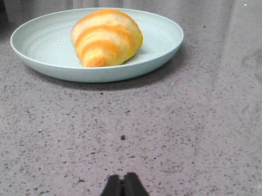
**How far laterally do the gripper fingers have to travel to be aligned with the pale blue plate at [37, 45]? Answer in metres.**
left: 0.108

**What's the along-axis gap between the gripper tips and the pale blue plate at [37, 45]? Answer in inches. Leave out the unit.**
10.0

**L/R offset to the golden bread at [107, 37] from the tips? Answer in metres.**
left: 0.016

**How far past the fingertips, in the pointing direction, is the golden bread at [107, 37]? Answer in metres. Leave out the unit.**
0.192

